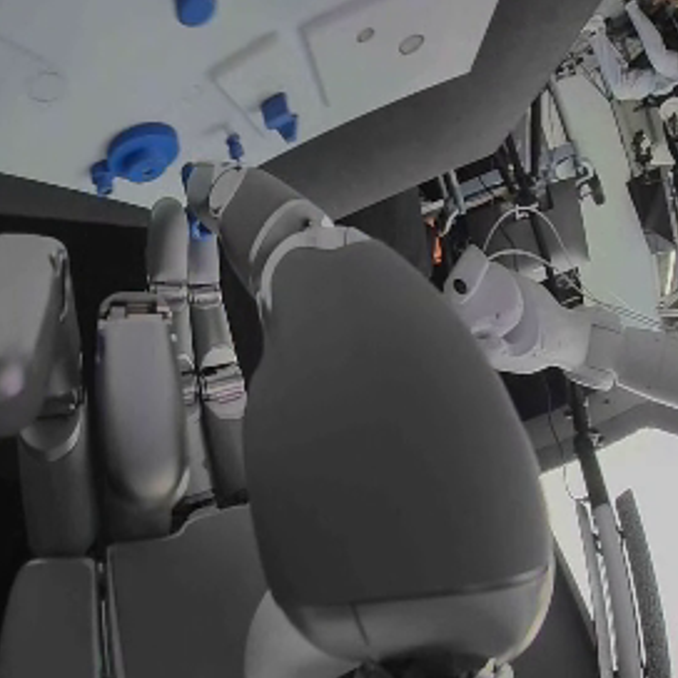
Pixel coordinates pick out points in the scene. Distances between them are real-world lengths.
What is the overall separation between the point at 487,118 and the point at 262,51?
44.2cm

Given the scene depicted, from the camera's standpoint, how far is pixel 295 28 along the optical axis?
17.6 cm

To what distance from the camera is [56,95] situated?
0.12 m

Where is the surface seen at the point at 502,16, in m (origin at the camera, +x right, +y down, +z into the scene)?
(0.160, -0.226, 0.234)

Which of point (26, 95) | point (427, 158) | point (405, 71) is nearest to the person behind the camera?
point (26, 95)

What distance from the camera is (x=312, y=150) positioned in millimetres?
384

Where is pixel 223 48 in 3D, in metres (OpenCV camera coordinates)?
(-0.067, -0.144, 0.167)

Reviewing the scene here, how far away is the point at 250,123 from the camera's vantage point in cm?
25.9

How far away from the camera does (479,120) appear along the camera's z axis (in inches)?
19.02

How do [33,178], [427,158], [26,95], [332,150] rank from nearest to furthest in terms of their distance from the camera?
[26,95] → [33,178] → [332,150] → [427,158]

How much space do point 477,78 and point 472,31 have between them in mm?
118

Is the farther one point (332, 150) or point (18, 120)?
point (332, 150)

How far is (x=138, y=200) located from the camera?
297 millimetres

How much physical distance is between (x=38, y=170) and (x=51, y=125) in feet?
0.16

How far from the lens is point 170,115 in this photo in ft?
0.67

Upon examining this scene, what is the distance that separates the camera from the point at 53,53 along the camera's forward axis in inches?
3.91

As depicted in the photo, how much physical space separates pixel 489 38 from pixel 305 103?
0.20m

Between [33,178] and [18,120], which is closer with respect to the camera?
[18,120]

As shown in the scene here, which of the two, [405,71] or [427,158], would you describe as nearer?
[405,71]

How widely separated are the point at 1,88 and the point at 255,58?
15.8 centimetres

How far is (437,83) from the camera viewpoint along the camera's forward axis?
1.033 ft

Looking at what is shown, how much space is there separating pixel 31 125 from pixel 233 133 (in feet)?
0.55

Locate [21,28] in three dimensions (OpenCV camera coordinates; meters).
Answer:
(-0.135, -0.110, 0.076)
